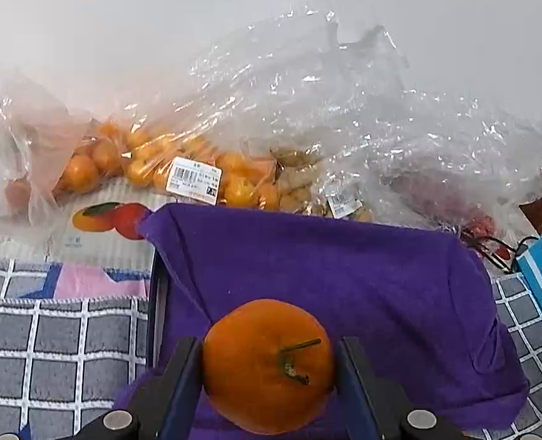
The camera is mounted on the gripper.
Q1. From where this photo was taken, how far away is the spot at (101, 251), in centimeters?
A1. The camera is 32.1 centimeters from the spot at (101, 251).

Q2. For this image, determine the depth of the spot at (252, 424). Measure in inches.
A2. Maybe 3.9 inches.

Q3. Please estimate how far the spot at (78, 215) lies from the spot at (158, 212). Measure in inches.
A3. About 3.6 inches.

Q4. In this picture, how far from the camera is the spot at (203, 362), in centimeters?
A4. Close to 10.5 centimeters.

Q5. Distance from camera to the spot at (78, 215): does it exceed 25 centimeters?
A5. Yes.

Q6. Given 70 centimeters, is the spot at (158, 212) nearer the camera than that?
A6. Yes.

